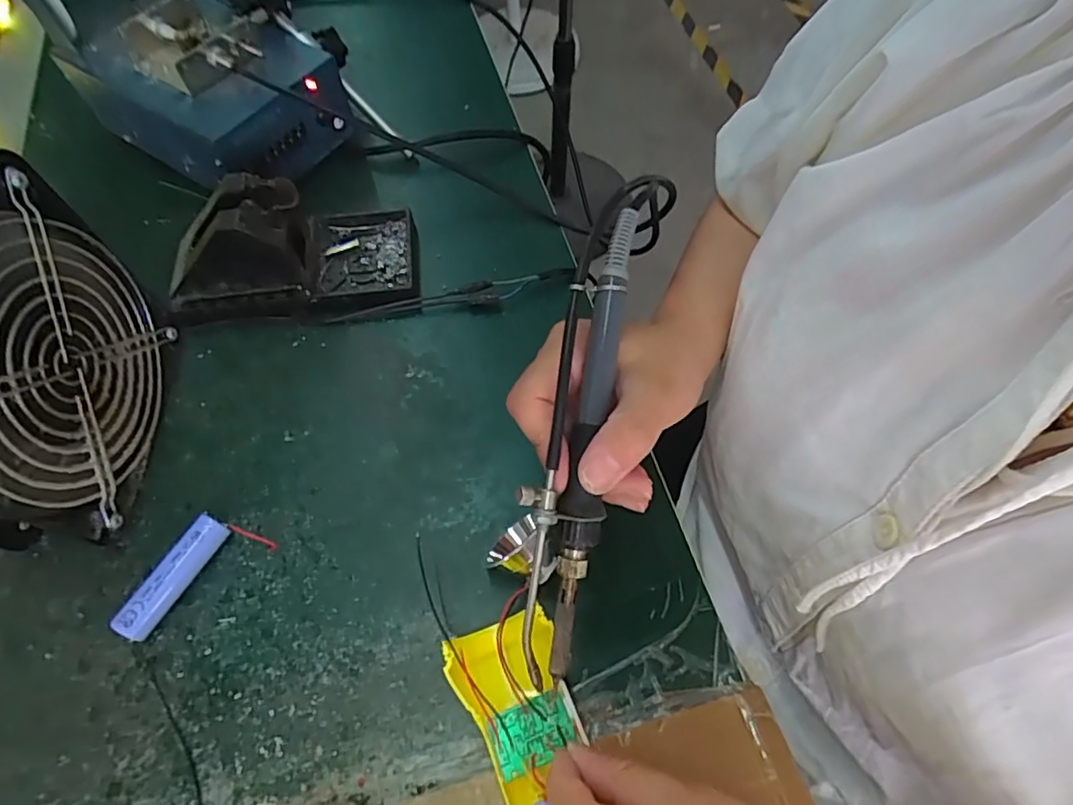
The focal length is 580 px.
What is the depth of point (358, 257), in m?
0.393
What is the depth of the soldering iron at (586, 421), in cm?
25.6
